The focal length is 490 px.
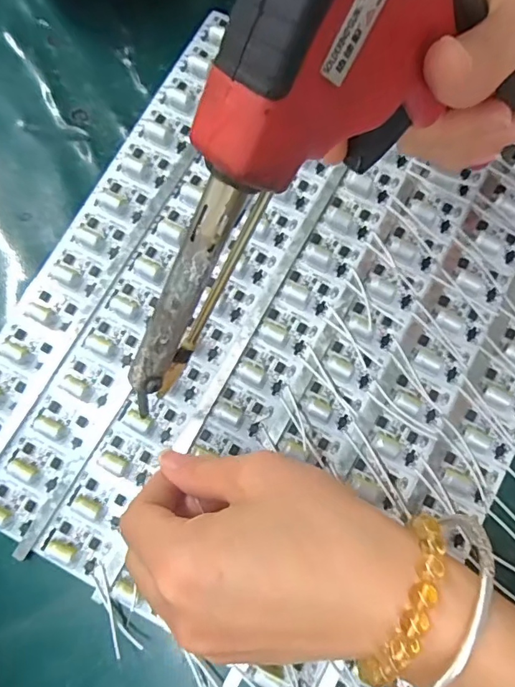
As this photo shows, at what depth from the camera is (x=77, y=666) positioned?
0.20m

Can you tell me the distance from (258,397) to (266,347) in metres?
0.03

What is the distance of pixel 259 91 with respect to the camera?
0.459 ft

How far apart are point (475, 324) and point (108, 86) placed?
0.774ft

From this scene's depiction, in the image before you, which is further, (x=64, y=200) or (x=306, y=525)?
(x=64, y=200)

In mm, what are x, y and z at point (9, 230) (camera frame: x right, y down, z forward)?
(-130, -57, 272)

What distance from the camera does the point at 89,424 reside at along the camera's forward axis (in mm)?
235

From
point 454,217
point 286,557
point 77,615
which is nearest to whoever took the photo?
point 286,557

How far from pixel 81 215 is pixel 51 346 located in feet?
0.23

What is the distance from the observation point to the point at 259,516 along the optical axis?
154mm

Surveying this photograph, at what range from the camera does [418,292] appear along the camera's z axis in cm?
24.9

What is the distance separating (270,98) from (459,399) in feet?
0.52

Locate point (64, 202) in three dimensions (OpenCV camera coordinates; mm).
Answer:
(-101, -72, 275)

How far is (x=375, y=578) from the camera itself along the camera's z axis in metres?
0.14

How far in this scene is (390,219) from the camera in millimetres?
259

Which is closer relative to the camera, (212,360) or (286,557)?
(286,557)

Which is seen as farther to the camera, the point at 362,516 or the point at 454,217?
the point at 454,217

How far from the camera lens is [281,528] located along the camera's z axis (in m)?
0.15

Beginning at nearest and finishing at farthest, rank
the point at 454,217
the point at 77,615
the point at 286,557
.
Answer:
the point at 286,557
the point at 77,615
the point at 454,217

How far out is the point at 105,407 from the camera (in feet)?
0.78

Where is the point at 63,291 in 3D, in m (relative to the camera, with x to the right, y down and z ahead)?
(-0.097, -0.024, 0.256)

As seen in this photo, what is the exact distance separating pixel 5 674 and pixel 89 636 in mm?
40

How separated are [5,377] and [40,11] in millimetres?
217
